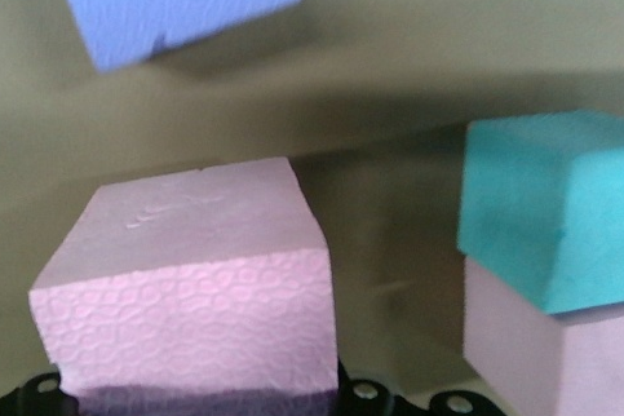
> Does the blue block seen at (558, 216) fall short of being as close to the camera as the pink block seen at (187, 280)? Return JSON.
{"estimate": "yes"}
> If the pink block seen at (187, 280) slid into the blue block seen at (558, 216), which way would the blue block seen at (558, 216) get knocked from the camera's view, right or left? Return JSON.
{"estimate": "right"}
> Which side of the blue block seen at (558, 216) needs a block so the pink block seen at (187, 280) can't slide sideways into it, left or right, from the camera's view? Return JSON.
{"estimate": "left"}
